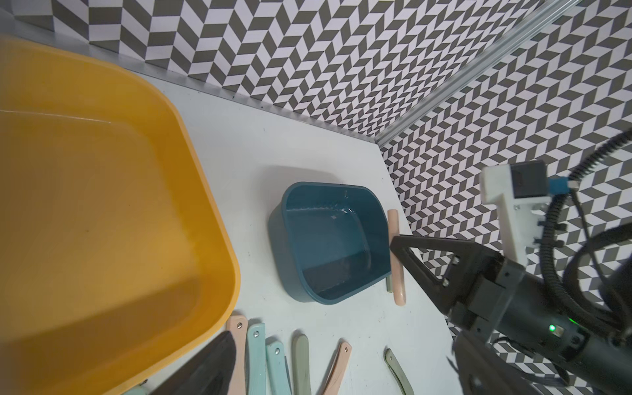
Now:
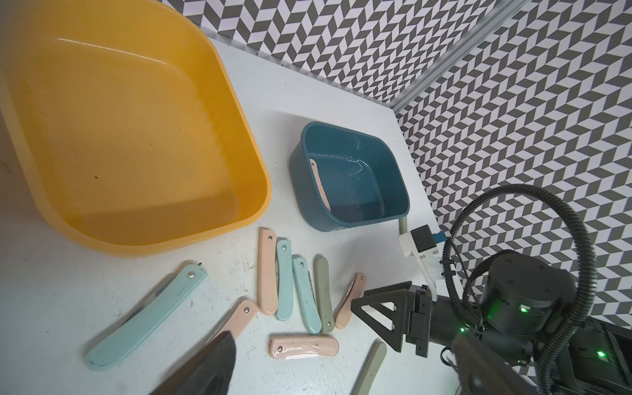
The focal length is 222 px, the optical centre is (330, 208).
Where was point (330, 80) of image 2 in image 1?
[314, 119]
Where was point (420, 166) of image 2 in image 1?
[405, 201]
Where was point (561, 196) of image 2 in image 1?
hidden
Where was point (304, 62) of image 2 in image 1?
[286, 103]
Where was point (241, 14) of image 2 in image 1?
[215, 59]
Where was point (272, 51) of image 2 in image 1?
[250, 93]
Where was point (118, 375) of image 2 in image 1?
out of view
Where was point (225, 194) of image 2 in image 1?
[186, 280]
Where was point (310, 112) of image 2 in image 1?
[290, 159]
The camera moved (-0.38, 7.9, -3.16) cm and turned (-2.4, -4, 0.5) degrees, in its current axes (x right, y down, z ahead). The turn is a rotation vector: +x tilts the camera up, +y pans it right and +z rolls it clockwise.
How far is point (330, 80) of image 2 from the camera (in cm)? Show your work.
In image 1: (314, 119)
Lens distortion: small, but non-square pixels can throw off triangulation
Depth by eye ~ 56.6 cm
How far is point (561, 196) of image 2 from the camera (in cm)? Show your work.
In image 1: hidden, so can't triangulate
Depth by eye ~ 53.2 cm
